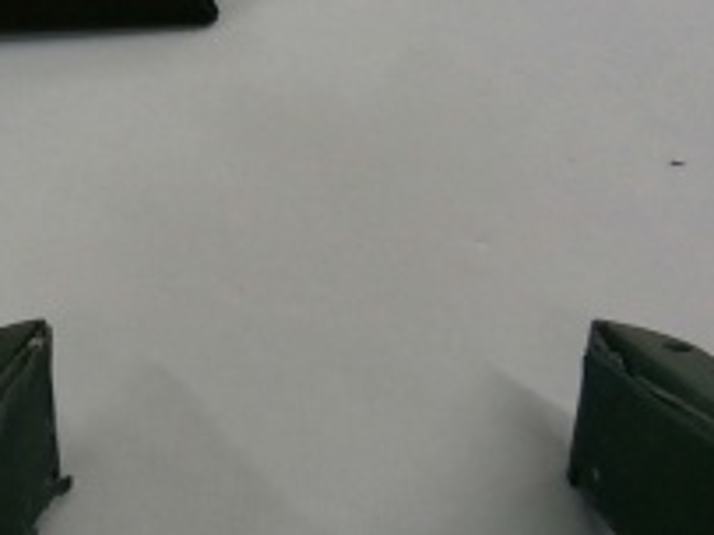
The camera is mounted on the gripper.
The spot at pixel (406, 424) lies at roughly eleven centimetres from the camera.
The camera sees the spot at pixel (272, 230) at a depth of twelve centimetres.
A straight line from the spot at pixel (128, 322) to the spot at pixel (272, 230) would be three centimetres long.
